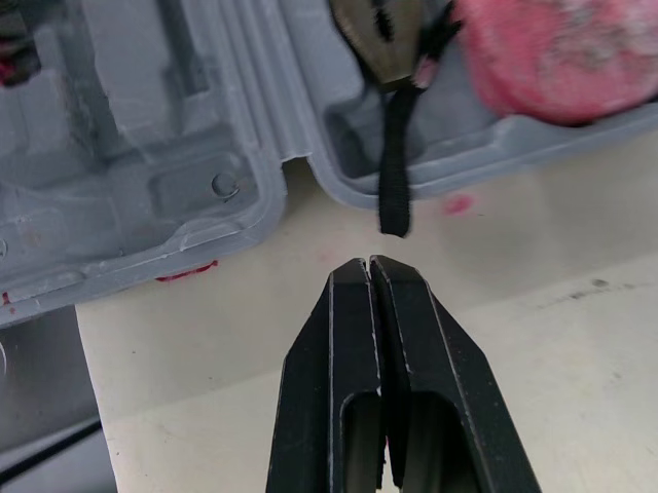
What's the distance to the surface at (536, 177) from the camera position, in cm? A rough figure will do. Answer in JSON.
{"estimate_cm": 12}

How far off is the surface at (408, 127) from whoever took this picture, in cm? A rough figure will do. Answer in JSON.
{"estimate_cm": 11}

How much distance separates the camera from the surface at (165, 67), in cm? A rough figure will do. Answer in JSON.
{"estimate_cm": 11}

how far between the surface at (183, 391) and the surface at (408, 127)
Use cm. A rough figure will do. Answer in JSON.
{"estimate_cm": 10}

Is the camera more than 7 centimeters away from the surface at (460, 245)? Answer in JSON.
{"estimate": true}

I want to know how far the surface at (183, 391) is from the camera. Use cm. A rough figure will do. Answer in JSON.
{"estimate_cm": 11}

